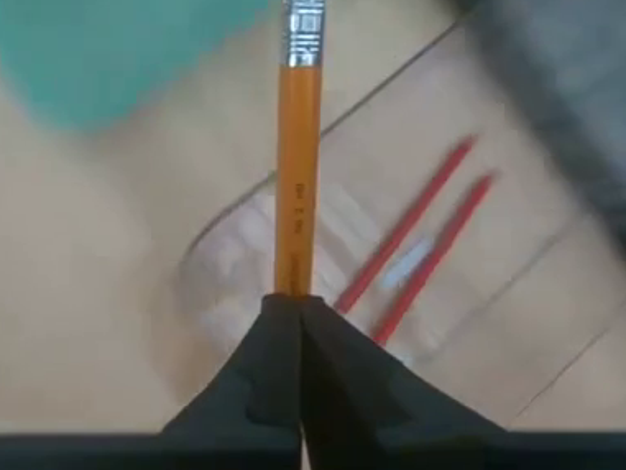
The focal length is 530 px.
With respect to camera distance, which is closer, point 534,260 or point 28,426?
point 28,426

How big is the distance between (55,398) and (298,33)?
27.2cm

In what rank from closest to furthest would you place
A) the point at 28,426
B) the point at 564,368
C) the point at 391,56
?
the point at 28,426 < the point at 391,56 < the point at 564,368

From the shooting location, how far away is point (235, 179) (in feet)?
1.03

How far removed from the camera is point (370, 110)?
336mm

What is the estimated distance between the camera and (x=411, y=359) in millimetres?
342

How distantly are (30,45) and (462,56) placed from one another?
26.0cm

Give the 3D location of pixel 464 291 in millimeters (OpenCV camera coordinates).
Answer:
(94, 36, 351)

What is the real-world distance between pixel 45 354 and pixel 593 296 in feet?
1.13

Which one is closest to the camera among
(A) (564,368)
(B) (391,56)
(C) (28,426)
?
(C) (28,426)

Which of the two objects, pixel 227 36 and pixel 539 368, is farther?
pixel 539 368

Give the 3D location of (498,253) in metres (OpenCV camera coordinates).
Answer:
(0.116, 0.012, 0.357)

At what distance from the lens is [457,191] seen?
0.35 metres

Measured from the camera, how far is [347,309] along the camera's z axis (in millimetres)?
332

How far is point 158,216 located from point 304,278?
8.49 inches

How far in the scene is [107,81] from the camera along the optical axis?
0.969 ft

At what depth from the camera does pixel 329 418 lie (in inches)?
3.01

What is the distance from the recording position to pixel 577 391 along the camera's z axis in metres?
0.37

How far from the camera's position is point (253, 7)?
31.7 centimetres

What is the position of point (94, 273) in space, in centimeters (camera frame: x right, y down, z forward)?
(-12.5, 2.2, 29.3)

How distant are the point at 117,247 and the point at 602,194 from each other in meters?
0.31

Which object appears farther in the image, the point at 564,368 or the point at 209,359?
the point at 564,368

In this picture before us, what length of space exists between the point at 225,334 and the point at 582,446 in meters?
0.29
